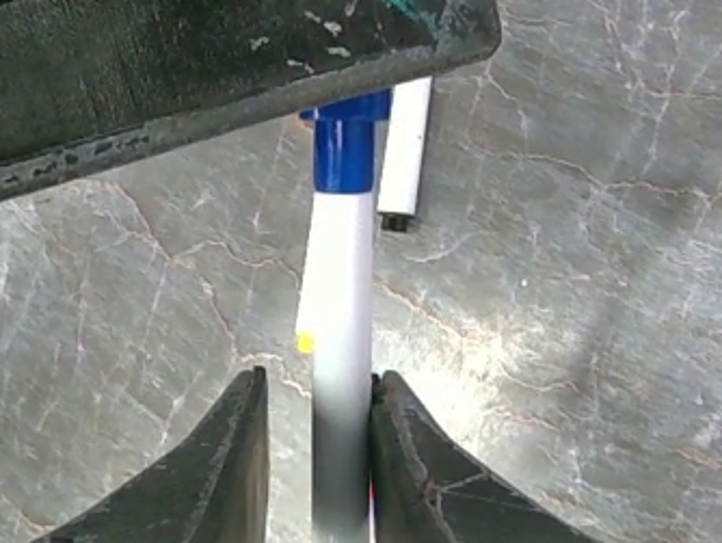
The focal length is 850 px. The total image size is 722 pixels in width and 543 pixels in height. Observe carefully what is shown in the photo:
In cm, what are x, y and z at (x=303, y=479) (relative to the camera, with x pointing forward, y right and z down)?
(23.8, -1.6, 5.9)

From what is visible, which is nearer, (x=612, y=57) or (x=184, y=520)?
(x=184, y=520)

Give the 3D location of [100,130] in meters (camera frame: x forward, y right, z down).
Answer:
(0.101, -0.031, -0.017)

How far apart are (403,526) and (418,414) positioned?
0.126ft

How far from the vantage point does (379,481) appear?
11.6 cm

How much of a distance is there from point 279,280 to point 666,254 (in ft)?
0.346

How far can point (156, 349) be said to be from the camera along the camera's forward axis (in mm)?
262

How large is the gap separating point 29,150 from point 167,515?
0.047m

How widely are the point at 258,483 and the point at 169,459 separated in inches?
0.49

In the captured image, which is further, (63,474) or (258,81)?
(63,474)

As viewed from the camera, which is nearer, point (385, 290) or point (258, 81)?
point (258, 81)

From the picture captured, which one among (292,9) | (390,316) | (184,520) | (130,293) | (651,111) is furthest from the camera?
(130,293)

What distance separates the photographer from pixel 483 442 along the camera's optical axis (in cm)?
21.7

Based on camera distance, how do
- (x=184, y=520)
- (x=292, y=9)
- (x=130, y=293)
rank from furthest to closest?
1. (x=130, y=293)
2. (x=292, y=9)
3. (x=184, y=520)

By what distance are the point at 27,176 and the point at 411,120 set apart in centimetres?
14.2

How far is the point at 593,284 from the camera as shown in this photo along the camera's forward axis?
0.688 feet

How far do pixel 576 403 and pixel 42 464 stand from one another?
0.584 feet

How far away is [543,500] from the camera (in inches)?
8.27

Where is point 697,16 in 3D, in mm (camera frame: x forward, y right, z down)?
(205, 80, -60)

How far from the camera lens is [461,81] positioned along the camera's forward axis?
0.747 feet

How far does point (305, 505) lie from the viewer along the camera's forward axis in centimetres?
23.7

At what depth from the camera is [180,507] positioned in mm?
85

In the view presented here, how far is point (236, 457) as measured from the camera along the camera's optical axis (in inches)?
3.96
